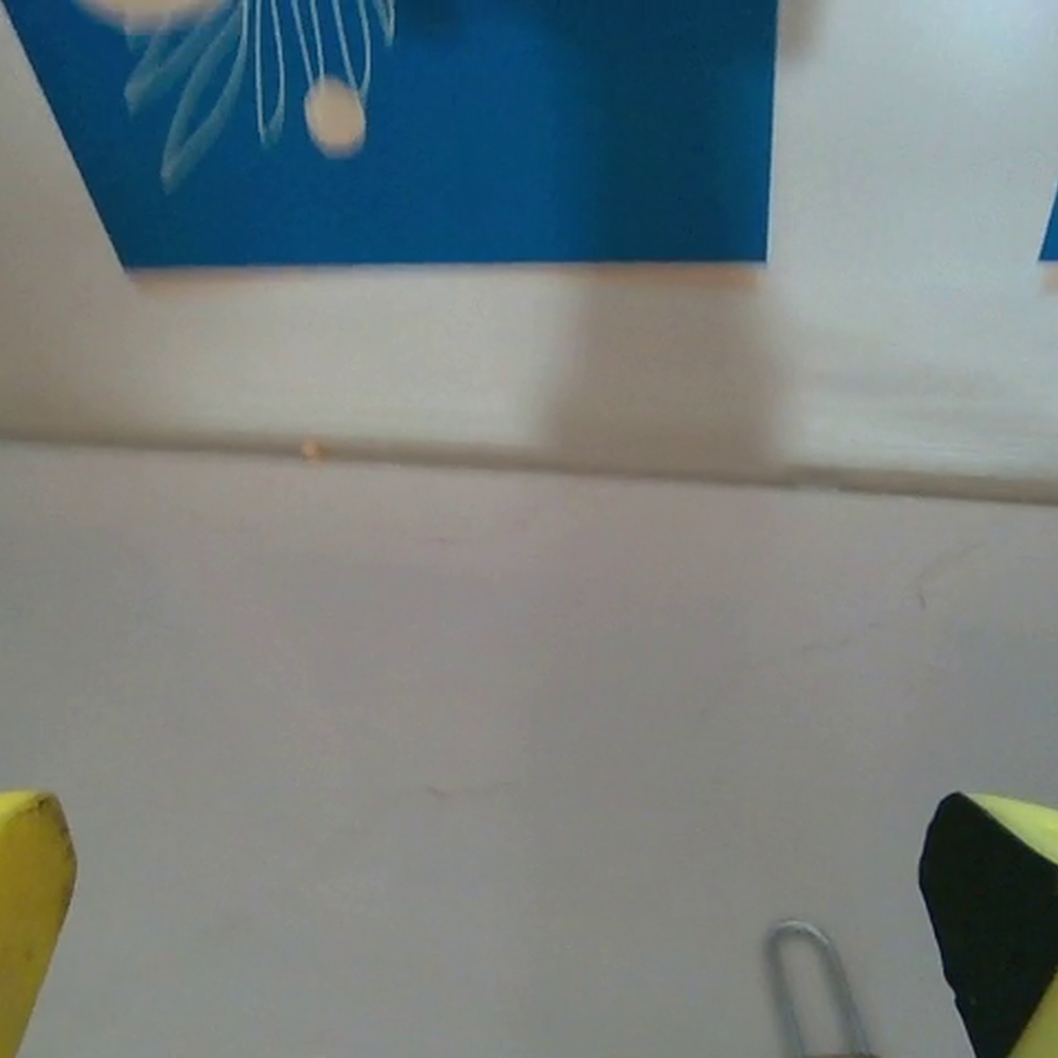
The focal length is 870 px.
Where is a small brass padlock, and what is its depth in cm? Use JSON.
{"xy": [849, 1023], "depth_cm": 29.5}
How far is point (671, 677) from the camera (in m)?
0.418
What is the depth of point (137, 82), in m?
0.487
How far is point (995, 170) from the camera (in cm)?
38.9
